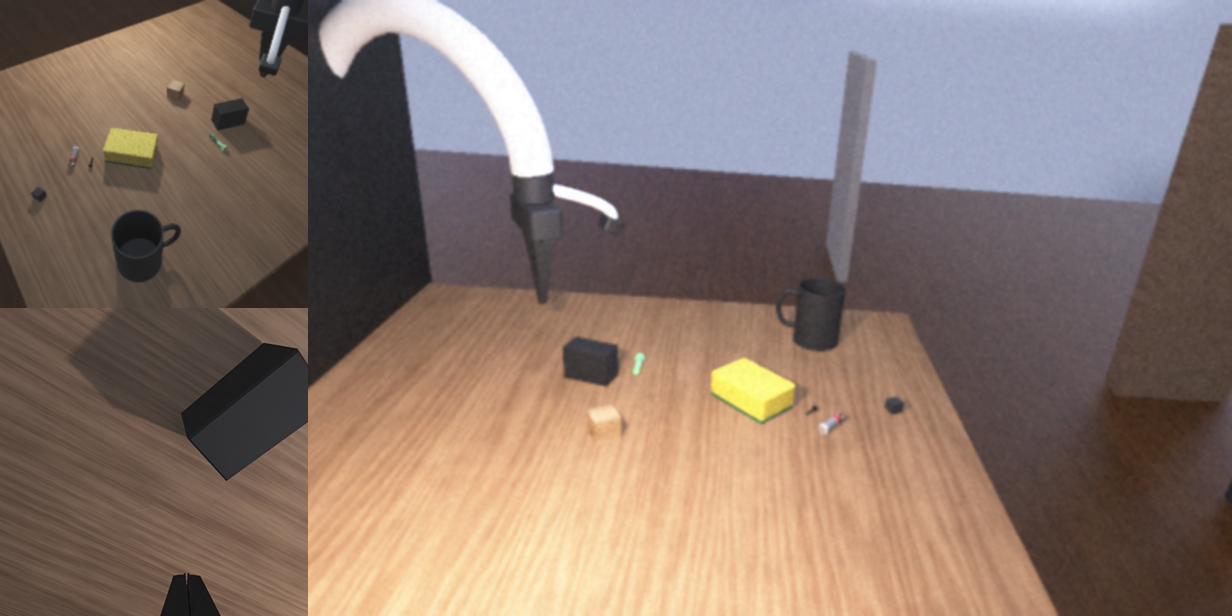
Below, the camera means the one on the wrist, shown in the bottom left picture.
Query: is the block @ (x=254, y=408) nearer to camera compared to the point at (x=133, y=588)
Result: yes
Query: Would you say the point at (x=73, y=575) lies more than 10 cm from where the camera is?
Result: yes
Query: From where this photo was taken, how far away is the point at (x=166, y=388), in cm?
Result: 21 cm
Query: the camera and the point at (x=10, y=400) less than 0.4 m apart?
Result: yes
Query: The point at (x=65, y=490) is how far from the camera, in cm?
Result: 25 cm
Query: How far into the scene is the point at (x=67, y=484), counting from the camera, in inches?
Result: 10 in
